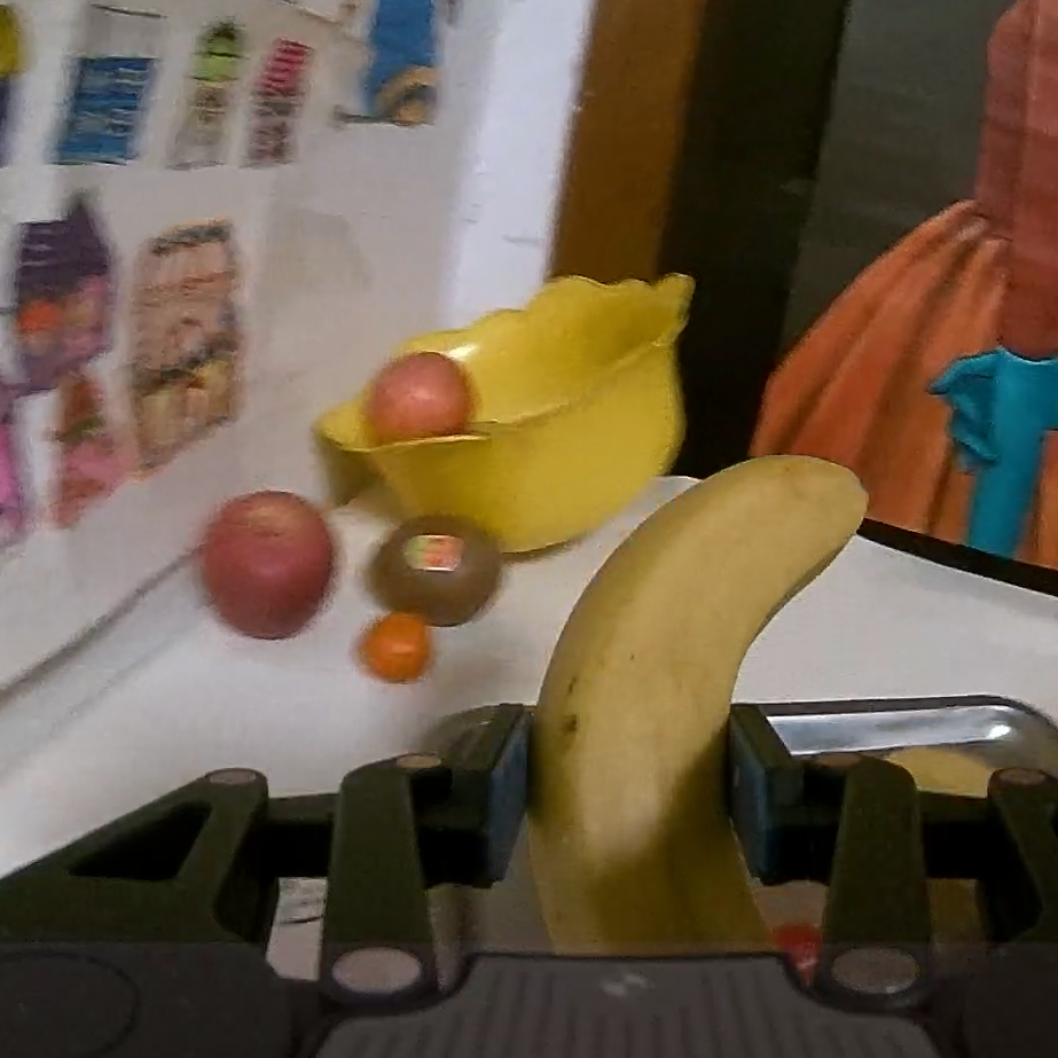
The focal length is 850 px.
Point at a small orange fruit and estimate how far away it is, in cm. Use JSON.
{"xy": [396, 645], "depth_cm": 36.3}
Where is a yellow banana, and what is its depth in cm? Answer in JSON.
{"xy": [678, 661], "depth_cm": 14.6}
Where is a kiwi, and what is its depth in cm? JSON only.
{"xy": [436, 569], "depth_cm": 39.2}
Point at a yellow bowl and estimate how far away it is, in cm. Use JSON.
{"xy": [550, 438], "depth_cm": 40.4}
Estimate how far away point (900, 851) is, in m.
0.081
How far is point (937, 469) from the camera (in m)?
0.837
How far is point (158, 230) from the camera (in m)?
0.295
